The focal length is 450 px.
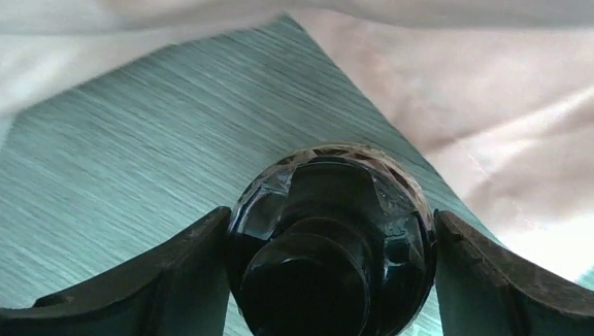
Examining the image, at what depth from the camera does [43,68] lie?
18.3 cm

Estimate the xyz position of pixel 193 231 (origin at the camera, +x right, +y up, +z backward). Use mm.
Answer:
(-28, -17, -123)

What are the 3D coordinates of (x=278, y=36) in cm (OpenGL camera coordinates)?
(-0.9, 6.8, -23.2)

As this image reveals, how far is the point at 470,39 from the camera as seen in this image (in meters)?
0.21

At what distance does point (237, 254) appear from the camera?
5.04 inches

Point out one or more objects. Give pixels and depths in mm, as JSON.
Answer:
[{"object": "table", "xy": [139, 143], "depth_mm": 245}, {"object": "dark bottle", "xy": [329, 252], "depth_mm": 98}, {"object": "hanging pink cloth", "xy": [521, 123], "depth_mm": 202}]

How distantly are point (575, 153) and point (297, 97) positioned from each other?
13.3 centimetres

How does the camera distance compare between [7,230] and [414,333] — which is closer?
[414,333]

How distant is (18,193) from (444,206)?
0.752 ft

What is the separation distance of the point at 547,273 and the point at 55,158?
249 mm

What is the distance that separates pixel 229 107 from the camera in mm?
236

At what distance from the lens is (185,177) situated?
0.24 m

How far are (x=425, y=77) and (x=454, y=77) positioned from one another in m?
0.01

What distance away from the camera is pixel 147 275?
92 mm

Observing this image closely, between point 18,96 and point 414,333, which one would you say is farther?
point 414,333

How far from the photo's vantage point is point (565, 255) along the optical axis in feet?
0.62

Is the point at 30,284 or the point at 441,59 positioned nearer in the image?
the point at 441,59

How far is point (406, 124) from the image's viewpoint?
216mm
